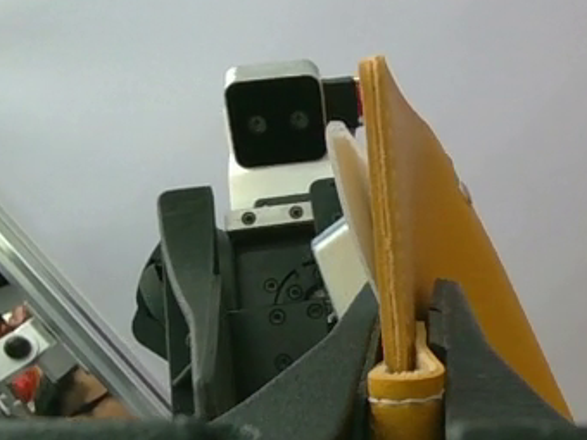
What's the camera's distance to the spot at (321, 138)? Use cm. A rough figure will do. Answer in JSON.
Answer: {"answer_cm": 34}
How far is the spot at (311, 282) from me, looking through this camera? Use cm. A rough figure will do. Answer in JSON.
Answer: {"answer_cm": 31}
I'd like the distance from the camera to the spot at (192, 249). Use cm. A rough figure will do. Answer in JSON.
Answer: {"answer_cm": 29}
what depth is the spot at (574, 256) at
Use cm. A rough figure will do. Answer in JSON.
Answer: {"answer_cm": 64}
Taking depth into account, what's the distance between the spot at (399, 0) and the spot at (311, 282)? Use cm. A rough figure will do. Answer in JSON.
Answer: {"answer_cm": 41}
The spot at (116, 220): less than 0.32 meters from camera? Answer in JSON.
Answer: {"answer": false}
